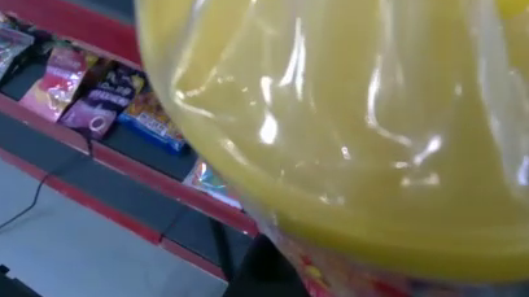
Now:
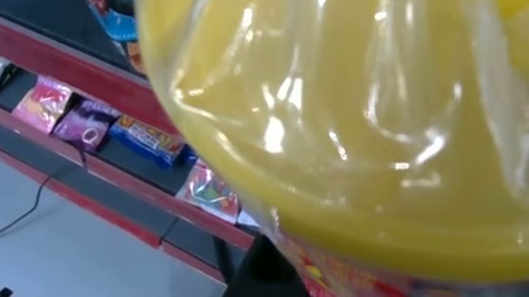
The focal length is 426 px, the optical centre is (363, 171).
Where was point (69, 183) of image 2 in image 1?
[68, 181]
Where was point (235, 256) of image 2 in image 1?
[236, 249]
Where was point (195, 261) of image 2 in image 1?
[195, 258]
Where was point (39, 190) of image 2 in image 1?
[38, 187]
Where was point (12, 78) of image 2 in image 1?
[20, 69]
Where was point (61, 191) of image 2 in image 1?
[61, 188]
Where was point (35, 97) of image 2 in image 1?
[43, 87]
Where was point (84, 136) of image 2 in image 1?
[92, 124]
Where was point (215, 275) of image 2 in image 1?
[216, 272]
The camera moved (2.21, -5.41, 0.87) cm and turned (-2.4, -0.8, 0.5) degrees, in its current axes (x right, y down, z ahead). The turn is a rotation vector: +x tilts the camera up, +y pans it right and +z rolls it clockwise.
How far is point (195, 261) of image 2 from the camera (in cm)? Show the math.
Same point in image 1: (195, 258)
Lens distortion: small
Without the rotation = (195, 258) rotated by (2.4, 0.8, -0.5) degrees = (204, 241)
Shift in y = 241 - 261 = -20 px
Pixels from centre = 241 - 171 = 70 px
Depth = (focal length × move down - pixels from centre × move ahead) / shift = (426 × (-5.41) - 70 × 0.87) / (-20) = (-2304.66 - 60.9) / (-20) = -2365.56 / (-20) = 118.3 cm
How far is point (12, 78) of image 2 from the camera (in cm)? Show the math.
Same point in image 1: (20, 69)
Lens distortion: small
Without the rotation = (20, 69) rotated by (2.4, 0.8, -0.5) degrees = (25, 54)
Shift in y = 54 - 78 = -24 px
Pixels from centre = 54 - 171 = -117 px
Depth = (focal length × move down - pixels from centre × move ahead) / shift = (426 × (-5.41) - (-117) × 0.87) / (-24) = (-2304.66 - (-101.79)) / (-24) = -2202.87 / (-24) = 91.8 cm
